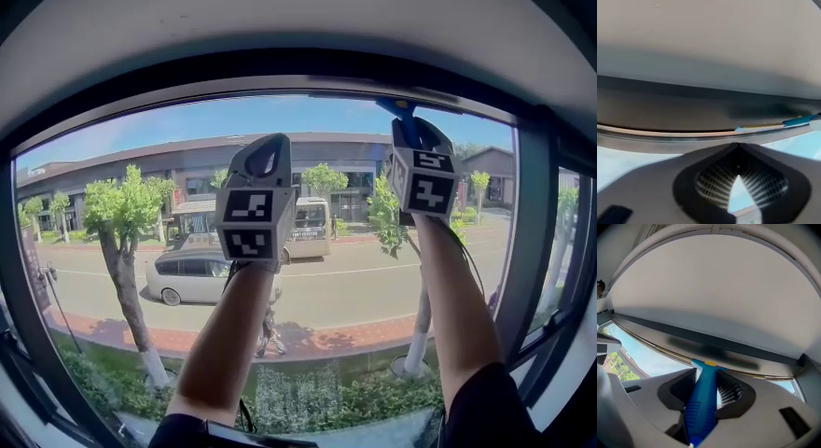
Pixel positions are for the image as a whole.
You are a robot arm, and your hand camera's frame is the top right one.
Between the surface at [716, 137] and the surface at [678, 124], the distance is 78 millimeters.
A string stretched from the surface at [721, 103] to the surface at [672, 67] would measure 115 millimeters.
In camera coordinates, the surface at [684, 75] has a depth of 199 millimeters.
Measured in 3D, the distance from the surface at [707, 41] to the surface at [684, 75] is 71 millimeters.
In this image, the depth of the surface at [678, 124] is roughly 206 millimeters.
Of the surface at [707, 41] and the surface at [675, 161], the one nearer the lens is the surface at [675, 161].
Between the surface at [716, 137] and the surface at [672, 67], the one closer to the camera is the surface at [672, 67].
